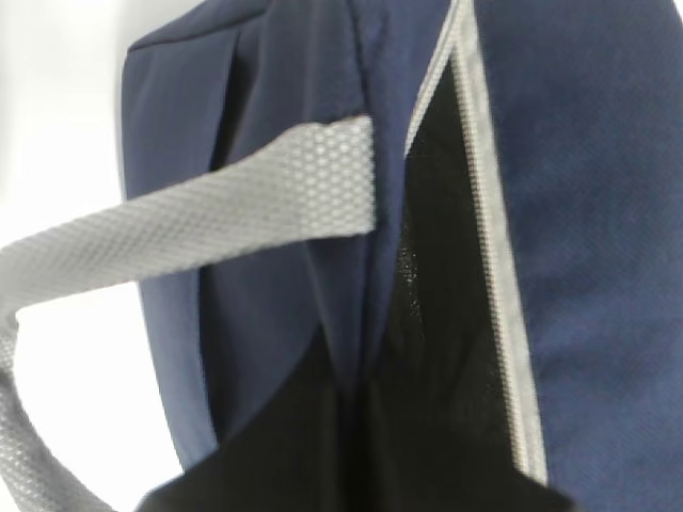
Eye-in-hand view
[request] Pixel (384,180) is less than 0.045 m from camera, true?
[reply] No.
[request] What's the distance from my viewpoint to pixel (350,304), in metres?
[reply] Around 0.098 m.
